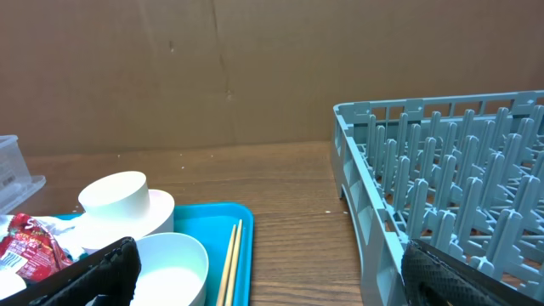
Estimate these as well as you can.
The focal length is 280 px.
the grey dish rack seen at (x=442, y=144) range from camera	0.464 meters
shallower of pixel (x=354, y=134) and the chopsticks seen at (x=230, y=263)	the chopsticks seen at (x=230, y=263)
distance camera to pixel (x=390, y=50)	0.541 meters
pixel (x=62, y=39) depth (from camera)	0.573 meters
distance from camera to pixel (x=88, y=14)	0.548 meters
